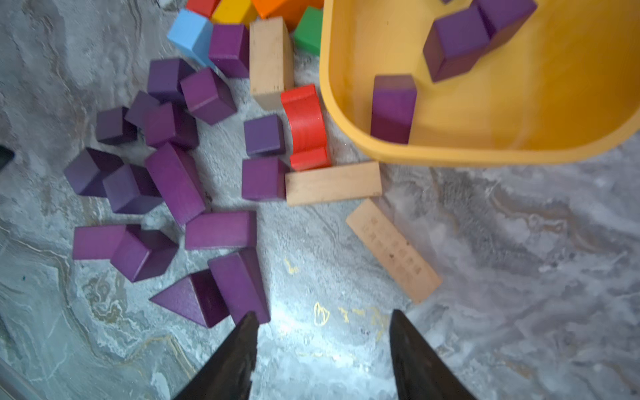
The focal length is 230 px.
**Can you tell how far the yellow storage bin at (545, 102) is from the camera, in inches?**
Depth: 6.2 in.

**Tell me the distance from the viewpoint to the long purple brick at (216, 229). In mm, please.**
Estimated at 188 mm.

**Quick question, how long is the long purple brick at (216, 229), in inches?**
2.4 in end to end.

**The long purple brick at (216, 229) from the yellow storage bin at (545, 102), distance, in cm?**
About 26.2 cm, straight-line.

